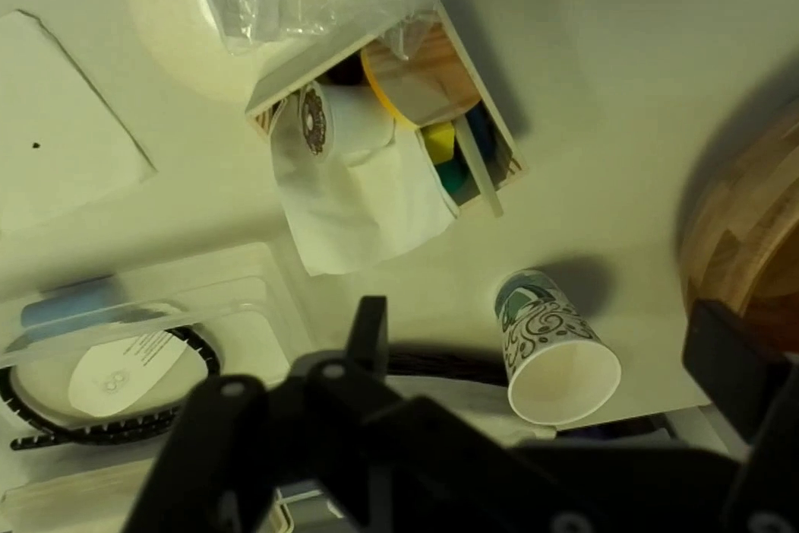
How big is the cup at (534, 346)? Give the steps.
Physical span ≈ 12.2 cm
Endpoints: (495, 299), (591, 414)
Span in pixels = √((591 − 495)² + (414 − 299)²) = 150 px
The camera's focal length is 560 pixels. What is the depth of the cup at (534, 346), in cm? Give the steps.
Distance from the camera = focal length × physical span ÷ span in pixels = 560 × 12.2 ÷ 150 = 45.5 cm
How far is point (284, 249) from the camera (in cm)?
45.5
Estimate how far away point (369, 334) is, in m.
0.132
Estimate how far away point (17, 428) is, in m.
0.511
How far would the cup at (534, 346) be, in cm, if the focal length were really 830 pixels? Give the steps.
Distance from the camera = focal length × physical span ÷ span in pixels = 830 × 12.2 ÷ 150 = 67.5 cm
